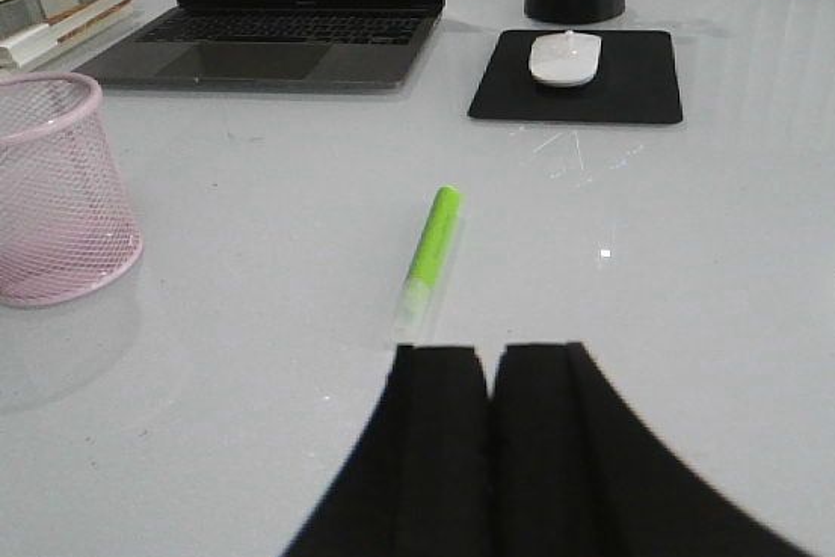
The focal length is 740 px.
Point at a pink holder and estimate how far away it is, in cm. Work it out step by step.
Location: (52, 192)
Opposite edges: (71, 73), (71, 299)
Span in pixels = 299 - 73 = 226 px
True span ≈ 12.5 cm
Distance = focal length · true span / span in pixels = 740 · 12.5 / 226 = 40.9 cm
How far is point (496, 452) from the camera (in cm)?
8.7
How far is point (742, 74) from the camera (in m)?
0.63
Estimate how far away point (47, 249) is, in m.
0.39
